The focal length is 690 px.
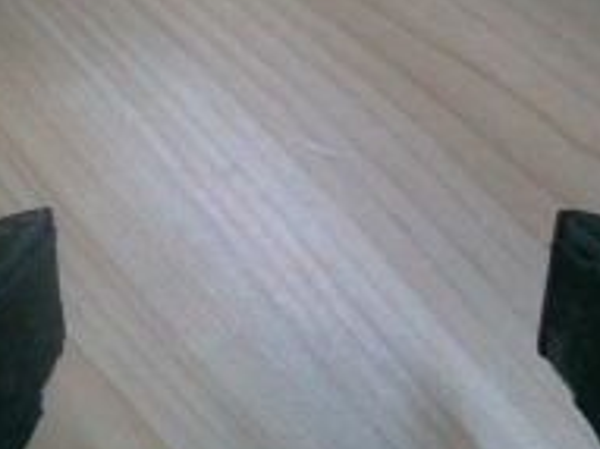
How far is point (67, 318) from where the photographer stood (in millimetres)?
140

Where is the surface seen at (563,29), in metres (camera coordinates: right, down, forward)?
(0.068, -0.050, 0.181)

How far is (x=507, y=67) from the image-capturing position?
6.87 inches

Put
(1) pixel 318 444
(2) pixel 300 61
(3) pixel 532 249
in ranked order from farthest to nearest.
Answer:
1. (2) pixel 300 61
2. (3) pixel 532 249
3. (1) pixel 318 444

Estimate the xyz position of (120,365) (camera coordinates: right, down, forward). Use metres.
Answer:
(-0.036, 0.029, 0.136)

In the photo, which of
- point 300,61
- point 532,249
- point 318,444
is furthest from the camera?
point 300,61

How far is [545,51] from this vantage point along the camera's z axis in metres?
0.177

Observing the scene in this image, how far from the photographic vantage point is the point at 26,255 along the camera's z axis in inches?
2.94

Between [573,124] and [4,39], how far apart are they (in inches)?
5.72

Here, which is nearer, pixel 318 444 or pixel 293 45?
pixel 318 444

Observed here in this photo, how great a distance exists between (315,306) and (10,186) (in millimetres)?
76

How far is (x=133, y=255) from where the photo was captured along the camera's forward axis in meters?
0.147

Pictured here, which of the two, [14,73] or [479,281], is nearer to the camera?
[479,281]

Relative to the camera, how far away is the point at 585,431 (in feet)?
0.441

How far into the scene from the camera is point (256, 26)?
0.178 meters

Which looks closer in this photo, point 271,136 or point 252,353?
point 252,353

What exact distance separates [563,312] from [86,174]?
110 millimetres

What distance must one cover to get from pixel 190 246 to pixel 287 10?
73mm

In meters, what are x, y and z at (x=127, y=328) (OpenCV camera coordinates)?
(-0.036, 0.021, 0.140)

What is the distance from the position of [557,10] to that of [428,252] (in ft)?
0.266

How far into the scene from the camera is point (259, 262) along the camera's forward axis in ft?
0.485

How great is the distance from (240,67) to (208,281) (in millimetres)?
58

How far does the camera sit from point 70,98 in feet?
0.545
